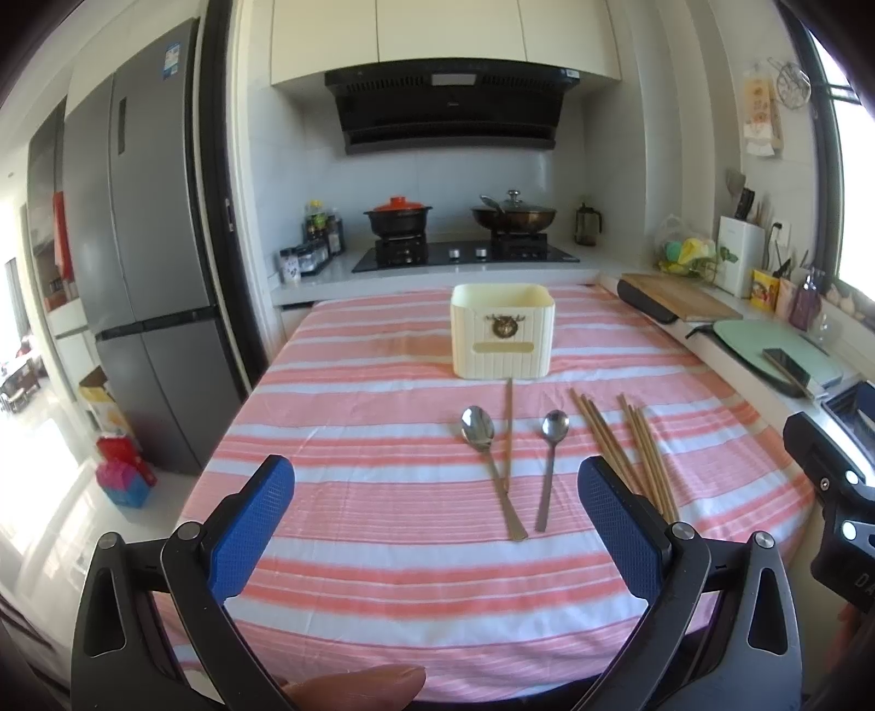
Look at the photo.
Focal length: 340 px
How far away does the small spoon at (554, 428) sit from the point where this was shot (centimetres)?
About 40.8 centimetres

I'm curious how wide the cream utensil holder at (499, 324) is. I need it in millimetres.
About 156 millimetres

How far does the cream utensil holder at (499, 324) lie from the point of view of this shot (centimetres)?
About 49.2 centimetres

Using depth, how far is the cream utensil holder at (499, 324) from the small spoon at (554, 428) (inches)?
About 6.8 inches

